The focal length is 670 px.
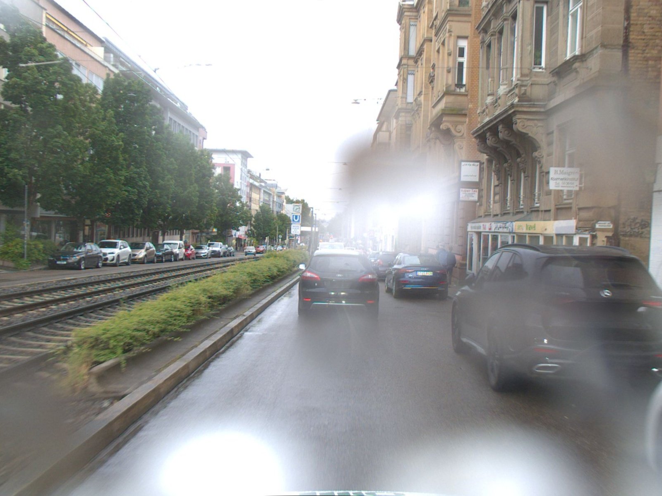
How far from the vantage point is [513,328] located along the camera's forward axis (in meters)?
7.21

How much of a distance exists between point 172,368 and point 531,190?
15660mm

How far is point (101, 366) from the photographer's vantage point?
6.37 m

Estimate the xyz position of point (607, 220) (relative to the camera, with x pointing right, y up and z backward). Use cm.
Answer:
(626, 61, -1529)

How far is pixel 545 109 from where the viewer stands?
1863cm

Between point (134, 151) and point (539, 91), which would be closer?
point (539, 91)

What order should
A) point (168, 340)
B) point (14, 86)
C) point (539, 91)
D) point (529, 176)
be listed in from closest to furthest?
point (168, 340)
point (539, 91)
point (529, 176)
point (14, 86)

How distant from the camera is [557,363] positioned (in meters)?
6.74

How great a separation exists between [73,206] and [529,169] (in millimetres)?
32697

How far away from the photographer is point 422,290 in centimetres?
2134

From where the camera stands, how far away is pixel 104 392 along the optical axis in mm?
5998

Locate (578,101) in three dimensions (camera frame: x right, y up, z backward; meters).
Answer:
(6.13, 3.46, -16.69)

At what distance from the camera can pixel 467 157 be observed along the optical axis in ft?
99.7

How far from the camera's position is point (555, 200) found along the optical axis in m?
18.0

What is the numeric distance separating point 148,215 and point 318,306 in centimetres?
4713

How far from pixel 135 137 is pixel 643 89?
42.4 meters

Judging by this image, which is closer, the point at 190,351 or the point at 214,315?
the point at 190,351

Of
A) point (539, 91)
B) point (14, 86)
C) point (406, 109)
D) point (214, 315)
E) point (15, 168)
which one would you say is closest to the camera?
point (214, 315)

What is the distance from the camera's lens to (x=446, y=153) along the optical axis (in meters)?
33.9

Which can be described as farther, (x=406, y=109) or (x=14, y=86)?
(x=406, y=109)

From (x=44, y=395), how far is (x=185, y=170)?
2385 inches

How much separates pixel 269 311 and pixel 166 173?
47145mm

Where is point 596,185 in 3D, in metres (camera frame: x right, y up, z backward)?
(6.07, 1.37, -15.42)
